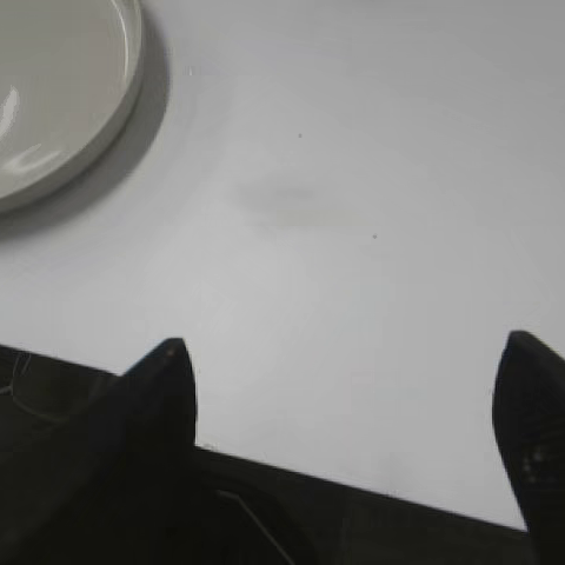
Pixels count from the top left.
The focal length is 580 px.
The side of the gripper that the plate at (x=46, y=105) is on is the left.
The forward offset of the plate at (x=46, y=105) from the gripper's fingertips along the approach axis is 25 cm.
